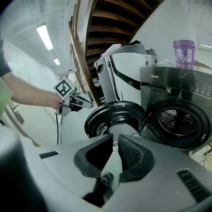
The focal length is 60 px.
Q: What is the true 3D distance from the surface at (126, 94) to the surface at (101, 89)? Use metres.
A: approximately 1.299 m
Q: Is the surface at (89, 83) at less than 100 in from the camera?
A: yes
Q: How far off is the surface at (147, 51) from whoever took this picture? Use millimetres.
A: approximately 744 mm
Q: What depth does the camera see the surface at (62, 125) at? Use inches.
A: approximately 63.3 in
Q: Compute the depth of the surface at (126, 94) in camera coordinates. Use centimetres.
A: approximately 68.5 cm
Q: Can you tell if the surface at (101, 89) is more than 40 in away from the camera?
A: yes
